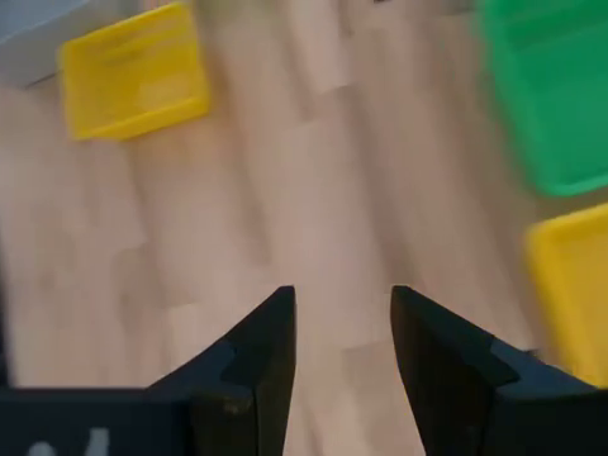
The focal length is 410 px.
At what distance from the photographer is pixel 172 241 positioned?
461mm

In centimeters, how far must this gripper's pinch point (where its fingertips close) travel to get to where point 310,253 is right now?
32.2

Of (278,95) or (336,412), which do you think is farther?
(278,95)

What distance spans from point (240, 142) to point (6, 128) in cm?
31.7

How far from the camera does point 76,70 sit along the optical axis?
460 mm

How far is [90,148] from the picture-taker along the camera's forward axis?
49.7cm

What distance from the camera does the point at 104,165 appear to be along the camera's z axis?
49.0cm

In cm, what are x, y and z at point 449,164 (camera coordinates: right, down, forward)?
(14.8, -6.5, 41.6)

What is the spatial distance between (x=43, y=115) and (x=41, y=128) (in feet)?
0.054

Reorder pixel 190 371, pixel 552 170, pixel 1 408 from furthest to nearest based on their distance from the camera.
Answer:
pixel 552 170 > pixel 190 371 > pixel 1 408

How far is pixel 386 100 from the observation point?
43.6 centimetres

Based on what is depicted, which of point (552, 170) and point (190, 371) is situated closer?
point (190, 371)

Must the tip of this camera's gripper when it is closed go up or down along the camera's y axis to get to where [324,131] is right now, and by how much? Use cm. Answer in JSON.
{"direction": "up", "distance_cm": 12.4}

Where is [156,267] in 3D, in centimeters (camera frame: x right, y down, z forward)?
(-16.5, 4.5, 46.1)

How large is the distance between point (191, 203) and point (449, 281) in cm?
28.8

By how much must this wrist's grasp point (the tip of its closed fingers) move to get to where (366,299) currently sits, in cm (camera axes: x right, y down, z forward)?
(5.2, 5.3, 30.6)

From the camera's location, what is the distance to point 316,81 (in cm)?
45.3

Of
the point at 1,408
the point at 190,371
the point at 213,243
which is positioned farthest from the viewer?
the point at 213,243

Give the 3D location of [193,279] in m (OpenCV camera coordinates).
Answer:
(-0.122, 0.057, 0.452)

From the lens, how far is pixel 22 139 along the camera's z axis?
0.518 meters

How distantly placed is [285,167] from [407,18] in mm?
209

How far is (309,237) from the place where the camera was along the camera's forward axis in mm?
433

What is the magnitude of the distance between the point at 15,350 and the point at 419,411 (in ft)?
1.801

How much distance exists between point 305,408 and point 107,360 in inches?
9.06

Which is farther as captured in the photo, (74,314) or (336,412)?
(74,314)

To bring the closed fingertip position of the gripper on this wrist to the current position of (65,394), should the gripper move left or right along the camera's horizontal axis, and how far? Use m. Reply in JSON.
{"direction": "left", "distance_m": 0.032}

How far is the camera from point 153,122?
43.9 centimetres
